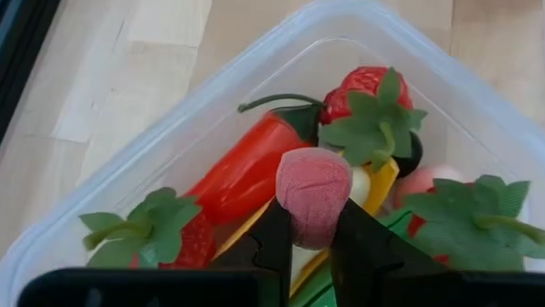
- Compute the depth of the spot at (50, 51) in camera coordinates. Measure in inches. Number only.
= 7.4
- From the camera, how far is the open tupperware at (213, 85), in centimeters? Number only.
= 11.9
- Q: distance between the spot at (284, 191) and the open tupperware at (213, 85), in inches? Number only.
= 2.2
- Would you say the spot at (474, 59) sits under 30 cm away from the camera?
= Yes
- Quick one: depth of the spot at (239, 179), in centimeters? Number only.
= 12.4
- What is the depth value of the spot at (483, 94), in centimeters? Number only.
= 10.2
